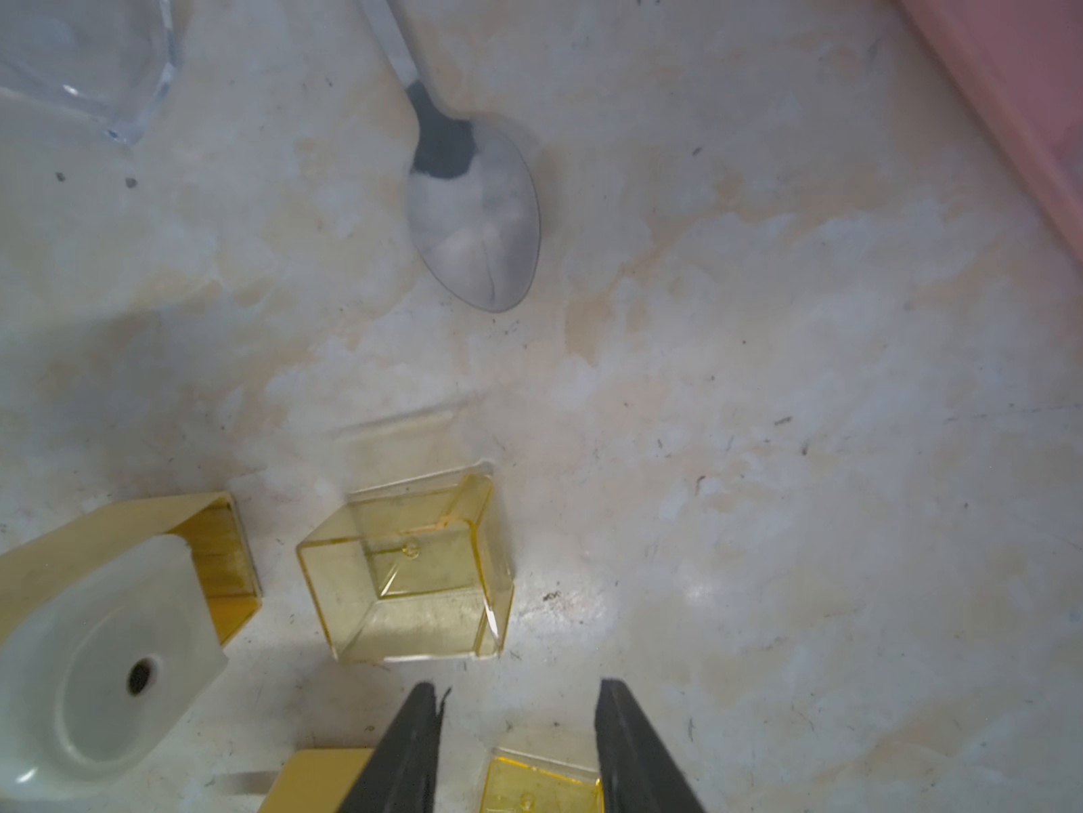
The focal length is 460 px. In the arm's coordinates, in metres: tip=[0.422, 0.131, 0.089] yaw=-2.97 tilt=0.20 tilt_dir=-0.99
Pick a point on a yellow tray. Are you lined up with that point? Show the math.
Yellow tray: pixel (406, 570)
Where the gripper would land: (541, 514)
Gap right in the image: about -0.051 m
Gap up in the image: about -0.024 m
Image right, in the arm's axes = (cos(yaw), sin(yaw)) = (cos(-2.97), sin(-2.97)) = (-0.985, -0.171)
Image up, in the arm's axes = (-sin(yaw), cos(yaw)) = (0.171, -0.985)
Move = gap right * image right + gap up * image up = -0.051 * (-0.985, -0.171) + (-0.024) * (0.171, -0.985) = (0.046, 0.032) m
Target = tip + move = (0.422, 0.131) + (0.046, 0.032) = (0.468, 0.163) m
Distance to move = sqrt(0.046^2 + 0.032^2) = 0.056 m
Lined up (within 0.02 m)? 0.056 >= 0.02, so no
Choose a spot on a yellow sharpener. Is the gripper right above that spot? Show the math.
Yellow sharpener: pixel (55, 634)
Where the gripper would land: (541, 514)
Gap right in the image: about -0.104 m
Gap up in the image: about 0.006 m (as if seen from straight overhead; perspective puts the point's pixel below the landing spot)
Image right, in the arm's axes = (cos(yaw), sin(yaw)) = (cos(-2.97), sin(-2.97)) = (-0.985, -0.171)
Image up, in the arm's axes = (-sin(yaw), cos(yaw)) = (0.171, -0.985)
Move = gap right * image right + gap up * image up = -0.104 * (-0.985, -0.171) + 0.006 * (0.171, -0.985) = (0.103, 0.012) m
Target = tip + move = (0.422, 0.131) + (0.103, 0.012) = (0.525, 0.143) m
Distance to move = sqrt(0.103^2 + 0.012^2) = 0.104 m
Lined up (within 0.02 m)? 0.104 >= 0.02, so no
